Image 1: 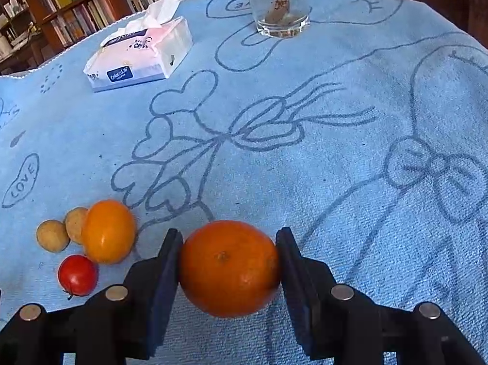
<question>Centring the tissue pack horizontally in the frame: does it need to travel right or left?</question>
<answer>Right</answer>
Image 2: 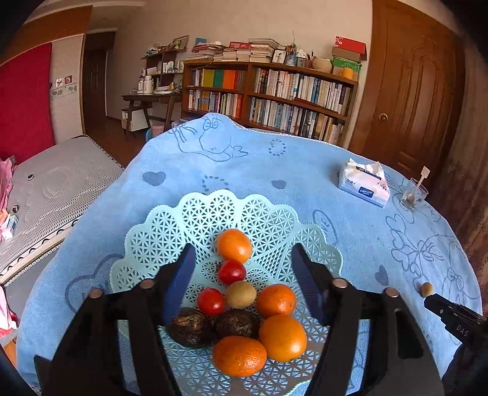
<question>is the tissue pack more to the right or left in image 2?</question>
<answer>Right</answer>
